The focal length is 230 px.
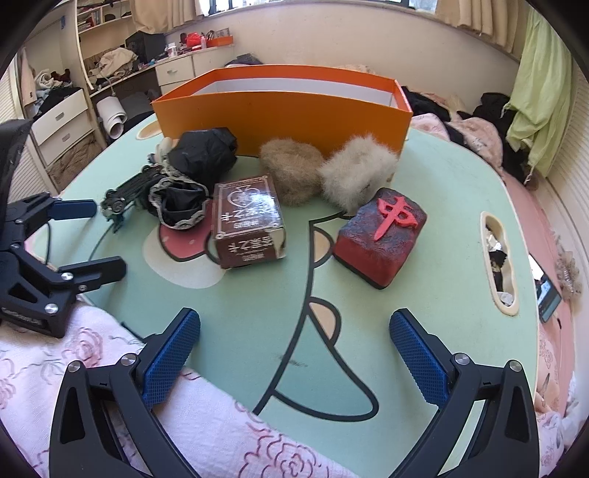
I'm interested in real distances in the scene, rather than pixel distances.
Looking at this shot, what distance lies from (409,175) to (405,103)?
0.07 meters

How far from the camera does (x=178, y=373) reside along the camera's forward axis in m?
0.08

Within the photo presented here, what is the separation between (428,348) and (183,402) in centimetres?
9.9

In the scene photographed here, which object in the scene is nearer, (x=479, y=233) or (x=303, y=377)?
(x=303, y=377)

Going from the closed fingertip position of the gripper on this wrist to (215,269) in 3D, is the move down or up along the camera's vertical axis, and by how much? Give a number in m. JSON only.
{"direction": "up", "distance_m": 0.023}

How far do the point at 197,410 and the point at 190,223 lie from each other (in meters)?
0.11

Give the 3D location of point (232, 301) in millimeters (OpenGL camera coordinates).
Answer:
(-34, -30, -119)

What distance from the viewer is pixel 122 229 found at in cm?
15.2

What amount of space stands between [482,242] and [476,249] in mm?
13

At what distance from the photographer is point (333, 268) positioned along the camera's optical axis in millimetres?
131

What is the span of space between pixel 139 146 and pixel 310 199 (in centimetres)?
25.9

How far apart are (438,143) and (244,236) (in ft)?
0.92

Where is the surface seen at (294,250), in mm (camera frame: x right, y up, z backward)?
(1, -2, -138)

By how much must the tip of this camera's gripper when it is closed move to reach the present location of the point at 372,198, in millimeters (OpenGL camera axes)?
(47, 66, 0)

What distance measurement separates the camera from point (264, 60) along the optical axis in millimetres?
1107

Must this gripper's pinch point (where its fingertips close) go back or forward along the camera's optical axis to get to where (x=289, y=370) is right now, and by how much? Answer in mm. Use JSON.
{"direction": "back", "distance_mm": 31}

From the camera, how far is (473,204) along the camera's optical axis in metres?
0.17

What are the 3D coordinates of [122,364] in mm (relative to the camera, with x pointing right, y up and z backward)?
(-62, -43, -56)

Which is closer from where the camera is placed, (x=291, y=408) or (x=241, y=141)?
(x=291, y=408)

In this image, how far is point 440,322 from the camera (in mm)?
108

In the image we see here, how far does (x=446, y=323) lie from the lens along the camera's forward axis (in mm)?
107

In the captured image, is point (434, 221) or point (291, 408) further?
point (434, 221)

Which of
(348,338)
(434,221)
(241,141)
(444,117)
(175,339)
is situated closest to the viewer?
(175,339)

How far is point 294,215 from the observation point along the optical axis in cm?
15.5

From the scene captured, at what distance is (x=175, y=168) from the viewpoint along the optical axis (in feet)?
0.45

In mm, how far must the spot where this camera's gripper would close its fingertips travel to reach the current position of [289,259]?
30

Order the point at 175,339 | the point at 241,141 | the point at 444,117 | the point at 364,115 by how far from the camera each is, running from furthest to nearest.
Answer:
the point at 444,117
the point at 241,141
the point at 364,115
the point at 175,339
